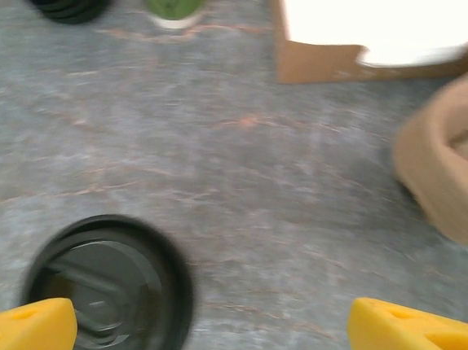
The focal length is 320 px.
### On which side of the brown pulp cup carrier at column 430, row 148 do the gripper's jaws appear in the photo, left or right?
left

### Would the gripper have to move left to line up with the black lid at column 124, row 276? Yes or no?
yes

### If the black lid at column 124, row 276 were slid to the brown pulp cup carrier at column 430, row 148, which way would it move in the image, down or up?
up

